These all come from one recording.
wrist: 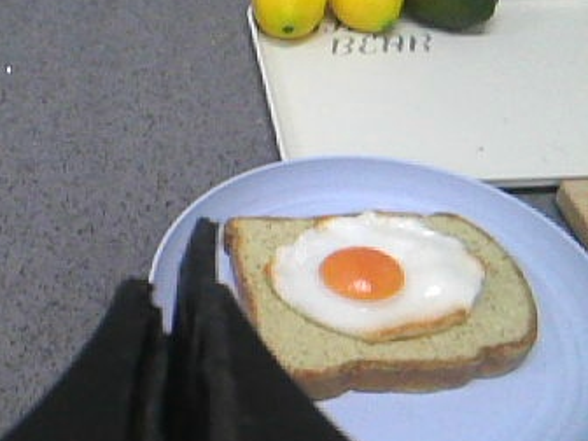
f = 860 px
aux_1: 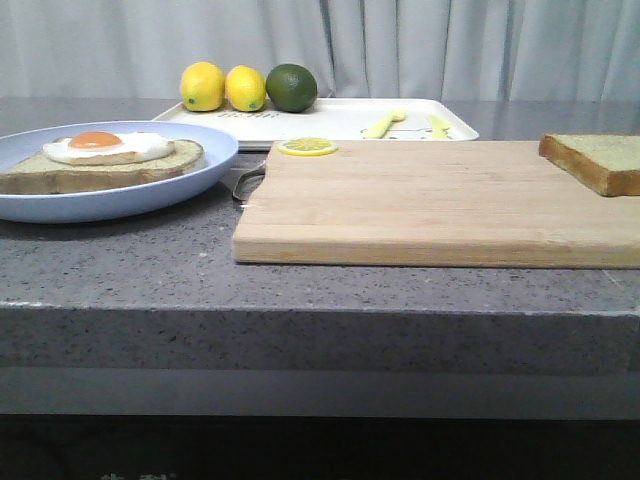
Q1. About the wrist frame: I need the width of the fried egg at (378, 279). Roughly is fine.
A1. 10 cm

